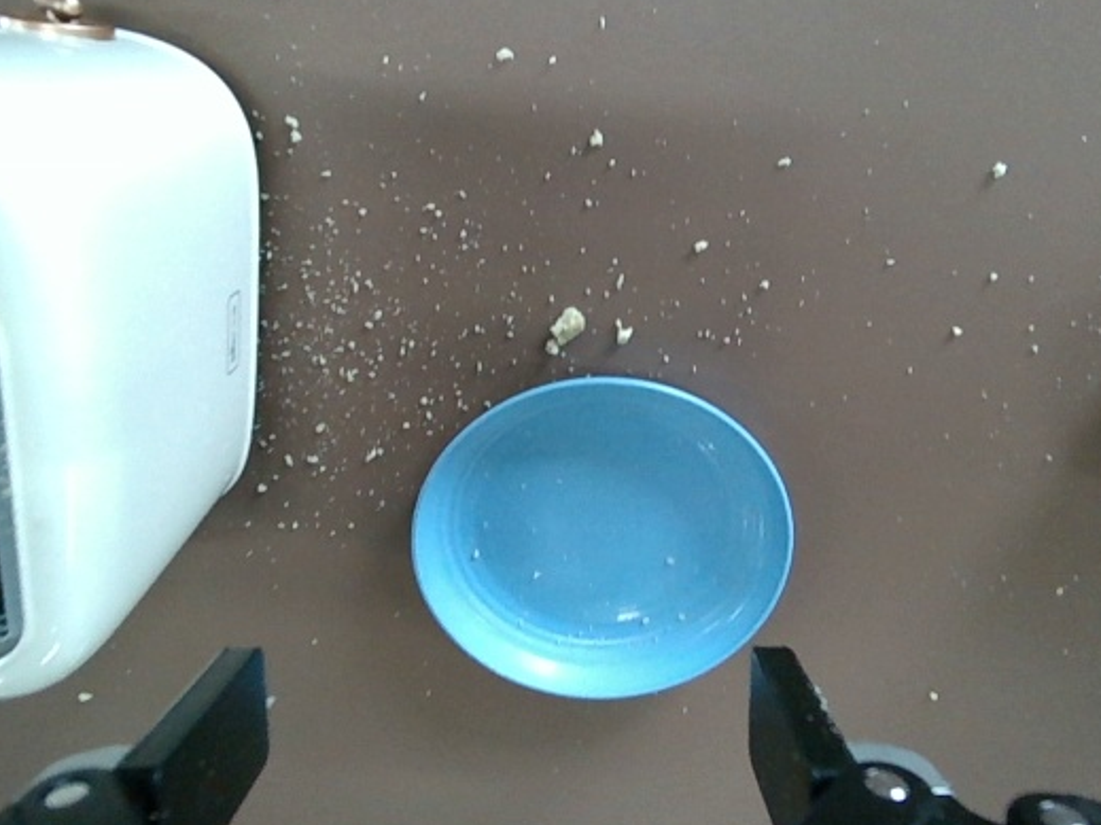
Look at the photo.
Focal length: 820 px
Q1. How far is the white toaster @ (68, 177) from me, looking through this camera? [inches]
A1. 9.3 inches or so.

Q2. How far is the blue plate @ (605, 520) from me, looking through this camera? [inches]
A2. 17.4 inches or so.

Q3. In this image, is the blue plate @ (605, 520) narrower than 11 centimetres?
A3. no

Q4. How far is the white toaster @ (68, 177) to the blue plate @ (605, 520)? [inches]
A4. The distance is about 11.8 inches.

